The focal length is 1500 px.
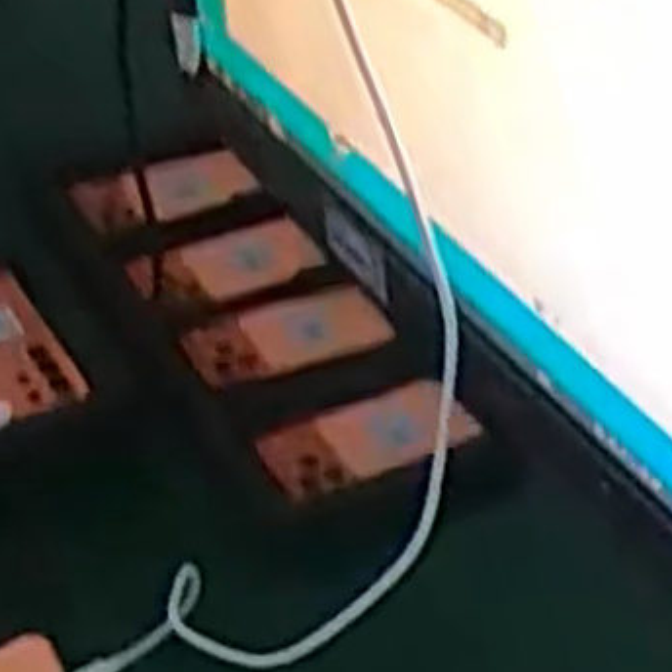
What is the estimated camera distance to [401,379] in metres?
1.133

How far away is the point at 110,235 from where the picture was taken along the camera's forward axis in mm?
1266

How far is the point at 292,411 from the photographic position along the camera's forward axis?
110.9cm

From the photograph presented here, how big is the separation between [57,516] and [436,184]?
53.9 cm

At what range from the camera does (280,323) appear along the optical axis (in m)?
1.167

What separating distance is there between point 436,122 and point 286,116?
10.4cm

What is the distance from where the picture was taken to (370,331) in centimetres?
117.0

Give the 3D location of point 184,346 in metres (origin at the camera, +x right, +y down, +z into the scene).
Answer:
(-0.116, 0.008, 1.144)

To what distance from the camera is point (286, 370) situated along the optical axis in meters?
1.145

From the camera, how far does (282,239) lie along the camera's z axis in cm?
122.8

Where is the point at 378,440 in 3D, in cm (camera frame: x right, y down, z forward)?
(2.9, 7.4, 105.4)

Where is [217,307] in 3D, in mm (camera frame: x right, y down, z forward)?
(-94, -22, 1192)

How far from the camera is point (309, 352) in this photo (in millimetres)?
1165

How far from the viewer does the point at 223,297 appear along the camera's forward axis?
1.204 m
